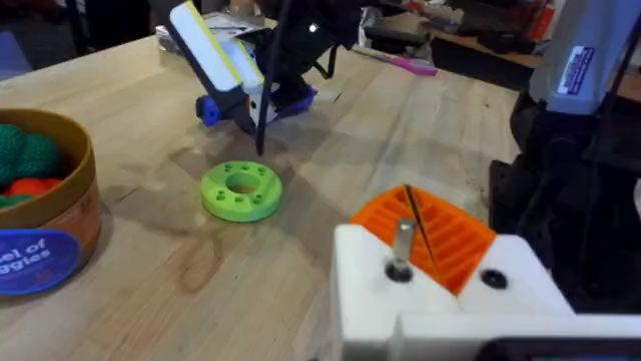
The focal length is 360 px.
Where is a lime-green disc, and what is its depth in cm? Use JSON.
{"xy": [241, 186], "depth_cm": 42.1}
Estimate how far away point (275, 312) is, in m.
0.308
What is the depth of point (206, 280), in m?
0.321
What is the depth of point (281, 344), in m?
0.287
